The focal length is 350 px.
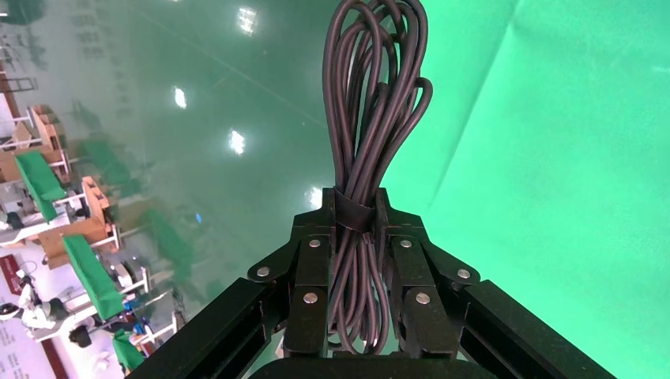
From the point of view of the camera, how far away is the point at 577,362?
0.077 meters

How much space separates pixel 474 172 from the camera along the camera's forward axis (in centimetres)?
36.8

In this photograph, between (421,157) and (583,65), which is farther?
(421,157)

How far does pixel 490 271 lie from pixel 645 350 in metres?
0.146

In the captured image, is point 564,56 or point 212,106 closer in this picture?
point 564,56

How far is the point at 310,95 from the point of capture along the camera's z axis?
50.0 cm

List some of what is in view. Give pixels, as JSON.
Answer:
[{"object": "data cable", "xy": [371, 103]}]

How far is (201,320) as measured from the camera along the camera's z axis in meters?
0.088

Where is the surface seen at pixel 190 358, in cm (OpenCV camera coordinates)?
(-3.3, 3.7, 7.7)

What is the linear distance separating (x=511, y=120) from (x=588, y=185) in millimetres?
88

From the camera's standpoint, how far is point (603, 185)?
298mm

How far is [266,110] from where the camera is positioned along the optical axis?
22.75 inches

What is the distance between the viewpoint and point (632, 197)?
0.287m

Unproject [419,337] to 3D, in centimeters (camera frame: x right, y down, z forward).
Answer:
(2.0, 3.4, 8.1)

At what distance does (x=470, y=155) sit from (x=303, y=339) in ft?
1.086

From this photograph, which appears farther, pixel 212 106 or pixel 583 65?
pixel 212 106

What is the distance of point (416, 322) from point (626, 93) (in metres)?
0.301

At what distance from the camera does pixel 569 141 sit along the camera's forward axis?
0.305 m
